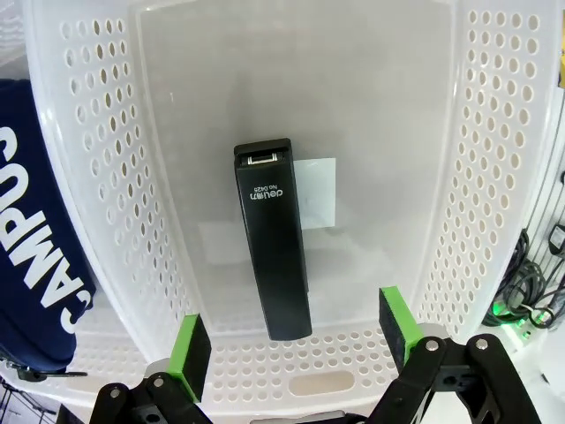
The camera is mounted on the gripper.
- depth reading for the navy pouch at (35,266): 16.0 cm
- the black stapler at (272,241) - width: 2.8 cm
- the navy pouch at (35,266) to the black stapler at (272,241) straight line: 15.4 cm
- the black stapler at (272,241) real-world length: 12.0 cm
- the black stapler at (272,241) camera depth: 16.6 cm
